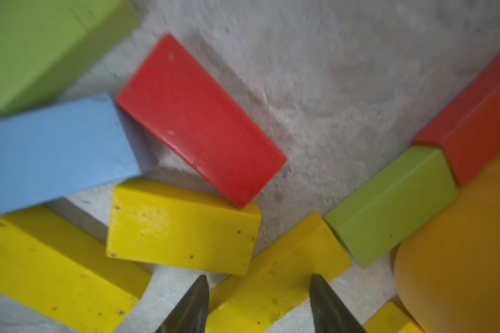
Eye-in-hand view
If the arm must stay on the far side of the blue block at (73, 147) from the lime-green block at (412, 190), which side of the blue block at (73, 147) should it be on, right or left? left
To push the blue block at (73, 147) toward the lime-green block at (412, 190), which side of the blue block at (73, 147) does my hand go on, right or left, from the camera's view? left
